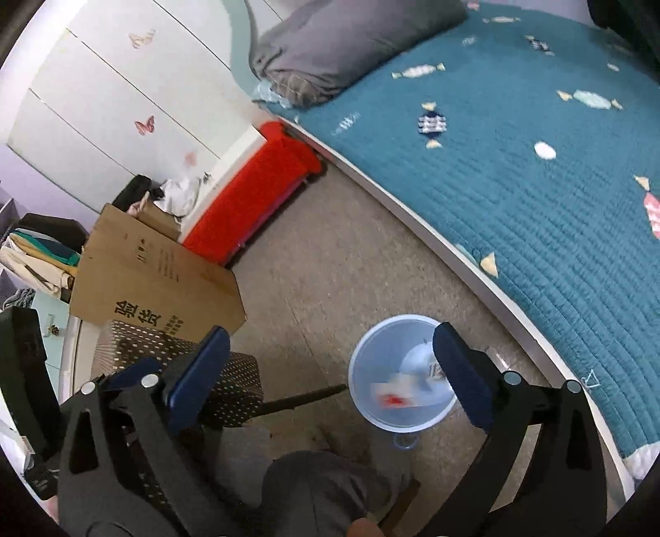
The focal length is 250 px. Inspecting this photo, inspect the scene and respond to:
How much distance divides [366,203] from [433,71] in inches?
24.08

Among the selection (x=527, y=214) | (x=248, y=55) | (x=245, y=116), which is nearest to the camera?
(x=527, y=214)

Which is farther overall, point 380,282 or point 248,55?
point 248,55

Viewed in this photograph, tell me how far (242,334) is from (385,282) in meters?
0.738

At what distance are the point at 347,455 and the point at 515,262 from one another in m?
0.762

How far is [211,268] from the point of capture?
3.996 ft

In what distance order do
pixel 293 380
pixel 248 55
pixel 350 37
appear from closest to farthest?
pixel 350 37 < pixel 293 380 < pixel 248 55

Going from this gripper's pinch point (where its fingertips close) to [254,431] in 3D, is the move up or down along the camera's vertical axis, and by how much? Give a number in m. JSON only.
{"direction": "down", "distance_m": 0.258}

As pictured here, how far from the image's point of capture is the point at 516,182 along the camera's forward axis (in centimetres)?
30.7

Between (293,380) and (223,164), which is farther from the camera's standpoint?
(223,164)

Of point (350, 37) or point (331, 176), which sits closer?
point (350, 37)

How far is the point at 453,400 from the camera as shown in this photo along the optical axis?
1.217 ft

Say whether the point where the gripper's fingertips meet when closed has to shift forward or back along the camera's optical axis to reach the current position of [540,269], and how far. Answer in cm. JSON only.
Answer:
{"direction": "forward", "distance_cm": 11.6}

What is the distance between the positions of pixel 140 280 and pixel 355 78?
1.083m

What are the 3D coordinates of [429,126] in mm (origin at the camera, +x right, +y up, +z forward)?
(207, 272, 461)

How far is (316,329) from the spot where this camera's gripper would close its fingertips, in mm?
836

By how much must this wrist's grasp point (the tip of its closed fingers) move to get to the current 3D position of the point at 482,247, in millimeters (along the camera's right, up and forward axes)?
(209, 47, 182)

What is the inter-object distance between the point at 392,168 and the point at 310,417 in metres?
0.826

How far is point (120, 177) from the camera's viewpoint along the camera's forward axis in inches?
41.15

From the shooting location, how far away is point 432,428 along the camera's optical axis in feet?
1.835

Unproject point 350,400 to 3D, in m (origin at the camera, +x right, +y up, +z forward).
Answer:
(0.062, -0.474, 0.732)

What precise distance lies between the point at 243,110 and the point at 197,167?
0.424 metres

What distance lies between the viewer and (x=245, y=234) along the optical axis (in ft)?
4.236

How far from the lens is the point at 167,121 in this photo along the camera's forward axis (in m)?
1.024

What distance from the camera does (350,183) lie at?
1.165 meters

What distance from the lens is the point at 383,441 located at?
2.001 feet

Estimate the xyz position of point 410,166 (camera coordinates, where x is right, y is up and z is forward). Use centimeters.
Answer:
(14.9, 16.6, 44.5)
